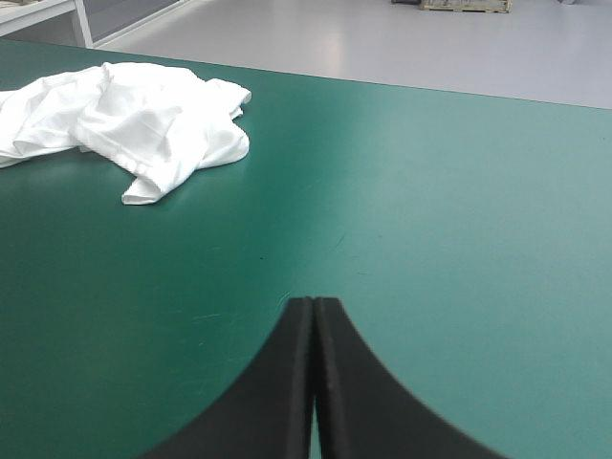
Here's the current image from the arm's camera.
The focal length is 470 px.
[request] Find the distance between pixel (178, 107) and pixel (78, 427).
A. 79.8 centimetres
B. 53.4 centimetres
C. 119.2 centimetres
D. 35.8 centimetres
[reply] D
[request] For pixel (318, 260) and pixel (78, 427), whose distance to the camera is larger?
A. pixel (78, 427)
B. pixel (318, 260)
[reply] B
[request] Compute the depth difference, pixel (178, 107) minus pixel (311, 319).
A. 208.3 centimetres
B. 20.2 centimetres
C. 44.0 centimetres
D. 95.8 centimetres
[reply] C
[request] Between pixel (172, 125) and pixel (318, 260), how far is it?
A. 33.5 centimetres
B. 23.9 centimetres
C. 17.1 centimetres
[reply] B
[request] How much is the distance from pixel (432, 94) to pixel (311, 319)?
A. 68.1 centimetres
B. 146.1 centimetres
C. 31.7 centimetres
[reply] A
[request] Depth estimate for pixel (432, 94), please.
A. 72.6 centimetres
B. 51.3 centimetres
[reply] A
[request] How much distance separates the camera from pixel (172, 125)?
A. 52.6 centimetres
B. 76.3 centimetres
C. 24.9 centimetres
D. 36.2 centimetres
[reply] A
